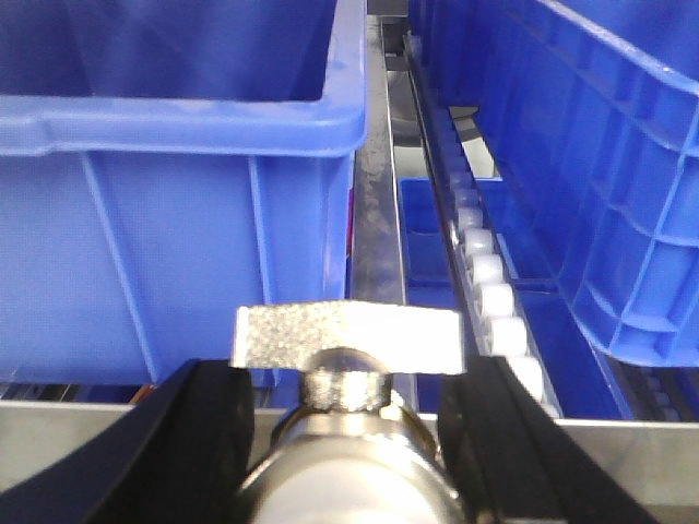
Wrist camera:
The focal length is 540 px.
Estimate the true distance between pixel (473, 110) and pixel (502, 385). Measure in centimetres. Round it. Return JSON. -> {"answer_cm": 58}
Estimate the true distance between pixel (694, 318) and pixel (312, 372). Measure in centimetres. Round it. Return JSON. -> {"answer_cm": 28}
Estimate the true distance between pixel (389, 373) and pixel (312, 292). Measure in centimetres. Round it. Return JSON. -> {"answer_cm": 16}
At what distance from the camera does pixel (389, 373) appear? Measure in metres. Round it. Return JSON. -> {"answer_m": 0.10}
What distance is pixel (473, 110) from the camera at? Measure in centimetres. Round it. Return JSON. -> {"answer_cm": 63}
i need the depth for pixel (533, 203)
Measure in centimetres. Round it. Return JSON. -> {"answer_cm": 43}
